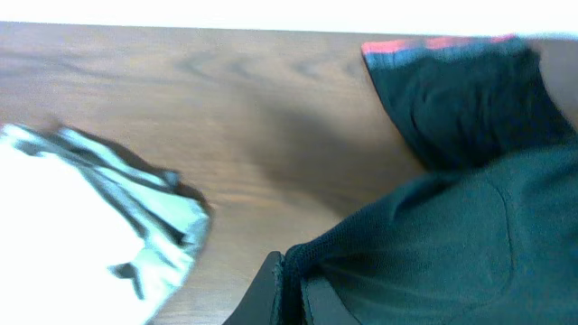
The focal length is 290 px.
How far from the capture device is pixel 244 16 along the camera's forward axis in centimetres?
53.5

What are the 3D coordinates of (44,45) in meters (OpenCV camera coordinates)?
(-0.415, -0.198, 0.489)

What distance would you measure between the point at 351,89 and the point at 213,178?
0.281 meters

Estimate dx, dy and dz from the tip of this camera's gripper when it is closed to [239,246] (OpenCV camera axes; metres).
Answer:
(-0.067, 0.079, 0.296)

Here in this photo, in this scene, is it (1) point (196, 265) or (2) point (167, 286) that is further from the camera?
(1) point (196, 265)

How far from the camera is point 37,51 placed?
0.483 metres

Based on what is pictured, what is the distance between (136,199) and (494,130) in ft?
1.874

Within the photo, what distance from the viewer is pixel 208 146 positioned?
0.445 metres

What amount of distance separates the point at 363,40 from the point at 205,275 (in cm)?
49.8

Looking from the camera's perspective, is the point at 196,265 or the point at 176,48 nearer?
the point at 196,265

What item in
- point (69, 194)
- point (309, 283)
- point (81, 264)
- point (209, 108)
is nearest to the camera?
point (309, 283)

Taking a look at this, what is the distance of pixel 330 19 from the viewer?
552 mm

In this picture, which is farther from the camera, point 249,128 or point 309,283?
point 249,128

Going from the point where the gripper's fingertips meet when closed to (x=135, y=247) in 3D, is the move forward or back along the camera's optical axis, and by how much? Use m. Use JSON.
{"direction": "forward", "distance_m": 0.208}

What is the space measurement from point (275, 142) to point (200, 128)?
11.8 cm

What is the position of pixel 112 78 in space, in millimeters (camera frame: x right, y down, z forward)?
(-292, -139, 476)

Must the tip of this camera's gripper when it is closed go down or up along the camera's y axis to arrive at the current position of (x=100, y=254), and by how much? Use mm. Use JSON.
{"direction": "down", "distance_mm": 57}

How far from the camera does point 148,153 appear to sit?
431 millimetres

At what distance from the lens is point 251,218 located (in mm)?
408

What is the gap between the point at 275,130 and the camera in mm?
467

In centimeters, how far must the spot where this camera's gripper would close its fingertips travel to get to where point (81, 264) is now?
27.7

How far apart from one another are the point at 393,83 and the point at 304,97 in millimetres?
168

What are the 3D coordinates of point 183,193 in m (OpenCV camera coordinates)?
(-0.151, 0.044, 0.412)

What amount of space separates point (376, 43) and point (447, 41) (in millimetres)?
155

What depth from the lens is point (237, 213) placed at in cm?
40.9

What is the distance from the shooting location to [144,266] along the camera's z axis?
307 mm

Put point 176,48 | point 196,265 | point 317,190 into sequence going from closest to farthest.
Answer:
point 196,265 → point 317,190 → point 176,48
